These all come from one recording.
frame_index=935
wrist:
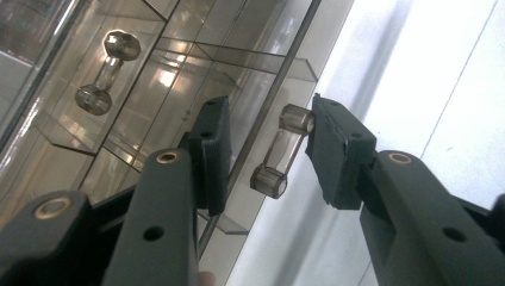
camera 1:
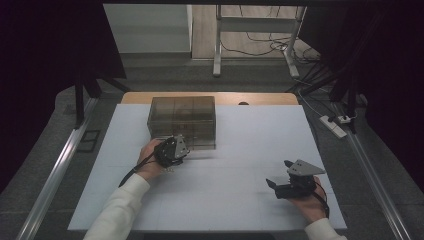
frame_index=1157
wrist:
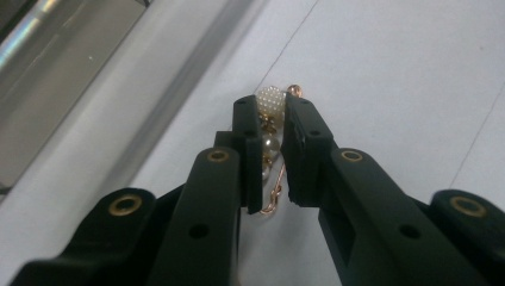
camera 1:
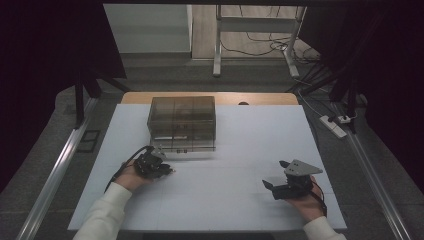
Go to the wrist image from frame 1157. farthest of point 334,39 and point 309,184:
point 334,39
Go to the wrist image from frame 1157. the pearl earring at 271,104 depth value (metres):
0.10
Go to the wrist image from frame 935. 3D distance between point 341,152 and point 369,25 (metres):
0.11
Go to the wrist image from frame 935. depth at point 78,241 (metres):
0.06
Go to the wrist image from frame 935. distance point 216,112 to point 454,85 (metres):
0.11
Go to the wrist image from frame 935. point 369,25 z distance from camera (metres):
0.15
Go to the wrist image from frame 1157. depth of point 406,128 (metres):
0.11
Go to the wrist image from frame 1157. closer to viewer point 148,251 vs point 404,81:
point 148,251
